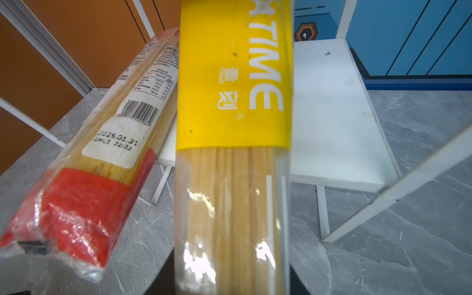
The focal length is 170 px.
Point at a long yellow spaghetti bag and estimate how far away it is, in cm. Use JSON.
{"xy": [67, 221], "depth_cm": 9.7}
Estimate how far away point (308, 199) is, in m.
0.265
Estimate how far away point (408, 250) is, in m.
0.210
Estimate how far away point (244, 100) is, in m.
0.083
